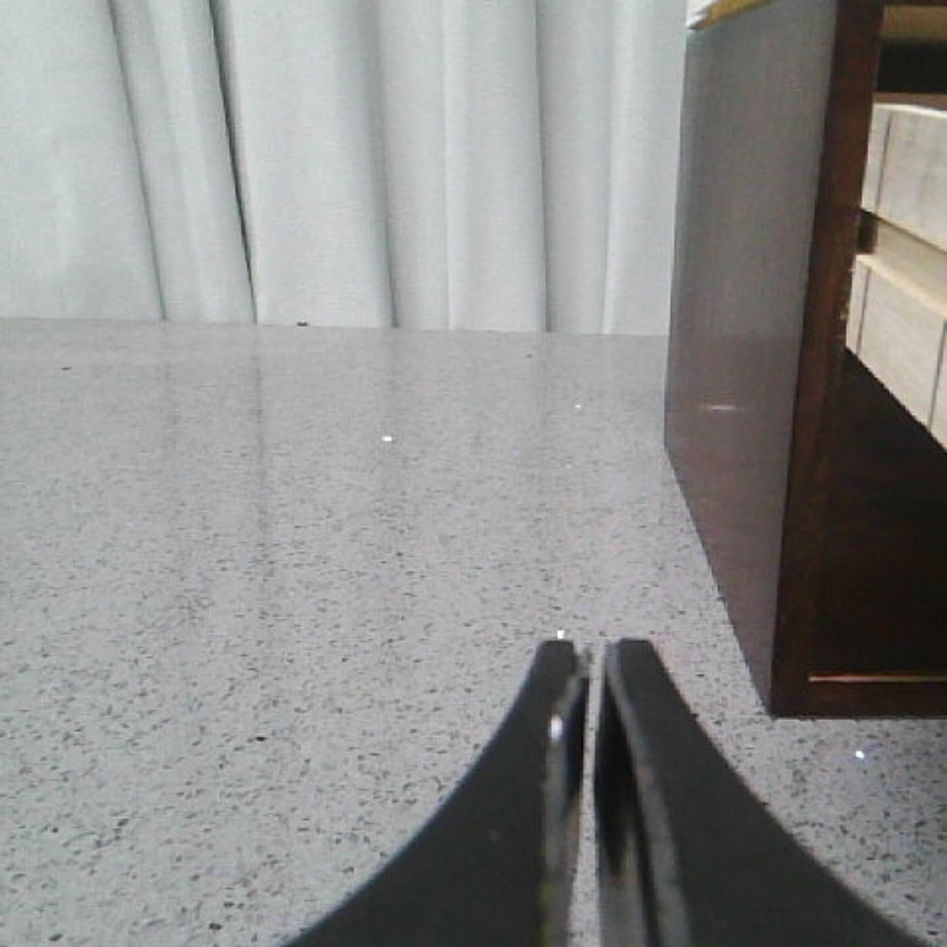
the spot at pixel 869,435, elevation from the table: 4 inches.
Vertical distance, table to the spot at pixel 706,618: 0 inches.
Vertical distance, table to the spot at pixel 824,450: 3 inches.
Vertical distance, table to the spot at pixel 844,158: 6 inches.
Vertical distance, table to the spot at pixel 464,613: 0 inches.
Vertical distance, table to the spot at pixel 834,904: 5 inches.
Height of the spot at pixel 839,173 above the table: 6 inches.
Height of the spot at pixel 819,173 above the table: 6 inches.
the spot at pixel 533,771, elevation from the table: 5 inches.
